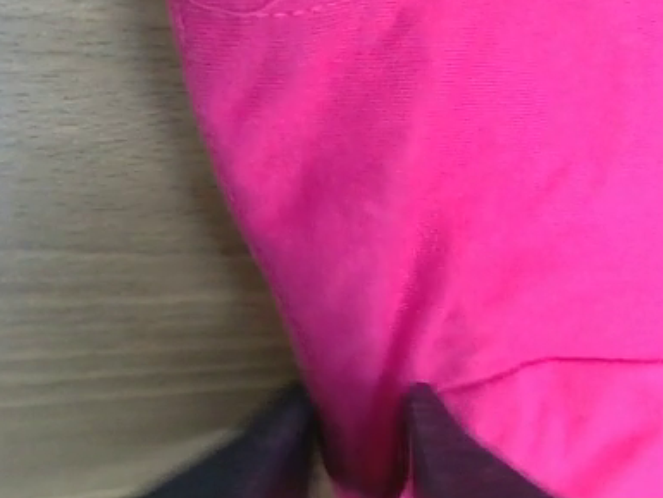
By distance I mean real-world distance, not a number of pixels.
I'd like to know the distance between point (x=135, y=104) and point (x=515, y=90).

The distance separating point (x=135, y=104) and point (x=515, y=90) is roughly 7.1 cm.

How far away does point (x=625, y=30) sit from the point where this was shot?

The scene depth at point (x=625, y=30) is 13.6 cm.

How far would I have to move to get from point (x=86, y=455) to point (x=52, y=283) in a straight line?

The vector from point (x=86, y=455) to point (x=52, y=283) has a length of 3.9 cm.

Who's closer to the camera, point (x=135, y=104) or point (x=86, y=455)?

Of point (x=135, y=104) and point (x=86, y=455), the one in front from the camera's view is point (x=135, y=104).

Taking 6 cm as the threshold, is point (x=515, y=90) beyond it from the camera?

yes

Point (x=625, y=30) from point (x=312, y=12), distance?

The 3D distance between point (x=625, y=30) and point (x=312, y=12) comes to 6.6 cm.

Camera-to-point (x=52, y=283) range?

From the viewpoint of this photo, point (x=52, y=283) is 12.4 cm away.

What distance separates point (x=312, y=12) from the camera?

Point (x=312, y=12) appears at a camera distance of 11.5 cm.

